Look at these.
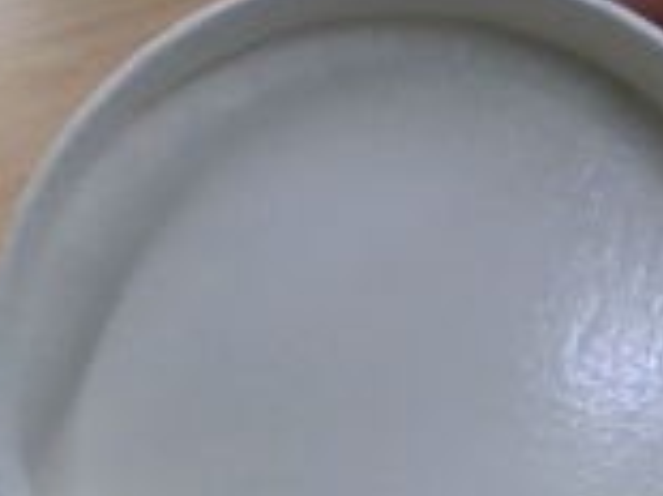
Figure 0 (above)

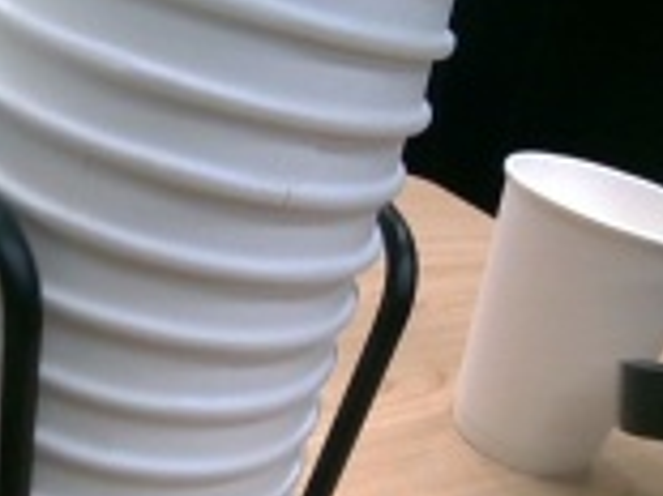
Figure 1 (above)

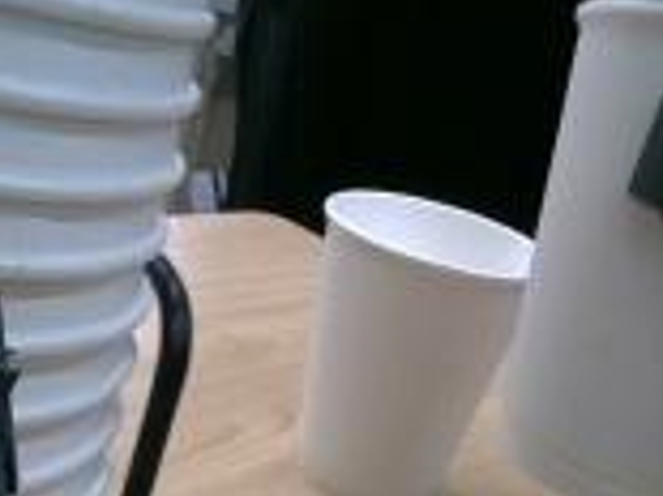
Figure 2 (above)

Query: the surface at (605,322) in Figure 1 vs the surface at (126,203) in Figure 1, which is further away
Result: The surface at (605,322) in Figure 1 lies farther out.
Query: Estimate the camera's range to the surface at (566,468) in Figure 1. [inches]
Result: The depth is 14.6 inches.
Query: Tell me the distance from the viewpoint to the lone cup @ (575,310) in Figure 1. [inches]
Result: 13.2 inches.
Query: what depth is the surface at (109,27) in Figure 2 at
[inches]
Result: About 5.6 inches.
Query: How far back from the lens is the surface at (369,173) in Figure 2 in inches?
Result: It's 61.9 inches away.
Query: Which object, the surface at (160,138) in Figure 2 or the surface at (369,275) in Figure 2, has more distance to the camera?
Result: The surface at (369,275) in Figure 2 is further away.
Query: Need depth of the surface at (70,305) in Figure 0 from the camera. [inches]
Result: Roughly 3.2 inches.
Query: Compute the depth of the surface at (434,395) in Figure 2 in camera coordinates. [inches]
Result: 13.6 inches or so.
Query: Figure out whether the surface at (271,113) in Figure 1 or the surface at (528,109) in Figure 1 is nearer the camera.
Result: The surface at (271,113) in Figure 1 is closer to the camera.
